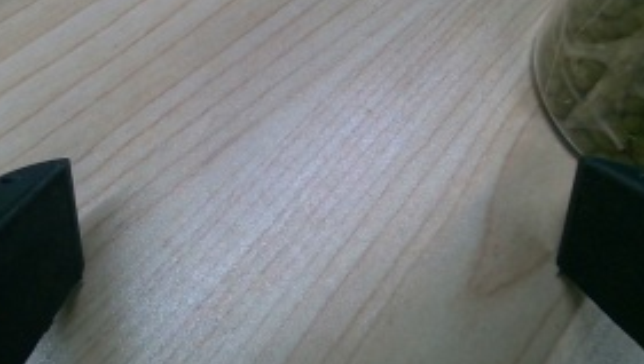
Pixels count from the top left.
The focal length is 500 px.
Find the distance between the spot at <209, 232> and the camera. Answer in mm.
109 millimeters.
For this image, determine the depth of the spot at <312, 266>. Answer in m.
0.109 meters.
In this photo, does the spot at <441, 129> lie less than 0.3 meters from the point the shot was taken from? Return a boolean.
True
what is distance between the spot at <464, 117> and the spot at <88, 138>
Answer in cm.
9.3 centimeters.
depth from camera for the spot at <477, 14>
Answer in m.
0.144 meters.
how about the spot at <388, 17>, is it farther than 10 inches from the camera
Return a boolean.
False
